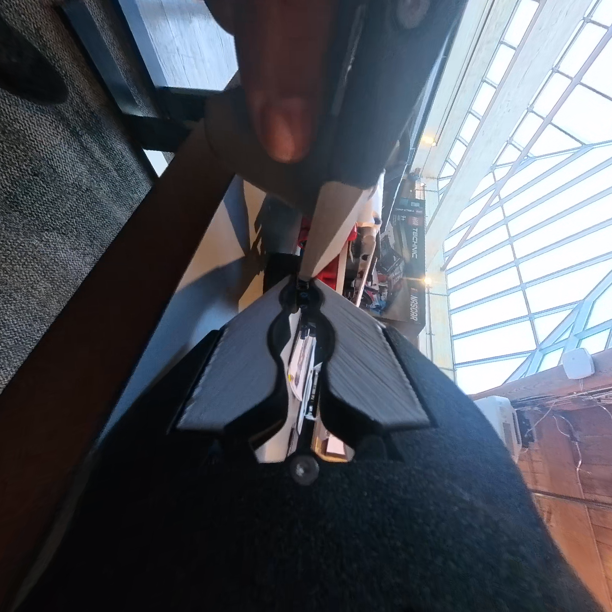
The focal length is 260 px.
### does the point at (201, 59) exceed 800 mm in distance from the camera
yes

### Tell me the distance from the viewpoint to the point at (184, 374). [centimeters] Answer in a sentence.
The distance from the camera to the point at (184, 374) is 7.7 cm.

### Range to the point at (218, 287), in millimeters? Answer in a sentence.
In camera coordinates, the point at (218, 287) has a depth of 110 mm.

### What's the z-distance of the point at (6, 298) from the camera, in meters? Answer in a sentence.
Along the camera's viewing axis, the point at (6, 298) is 0.573 m out.

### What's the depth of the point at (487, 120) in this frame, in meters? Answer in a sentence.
Seen from the camera, the point at (487, 120) lies at a depth of 4.736 m.

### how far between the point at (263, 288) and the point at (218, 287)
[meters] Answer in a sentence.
Measured point to point, the point at (263, 288) and the point at (218, 287) are 0.065 m apart.

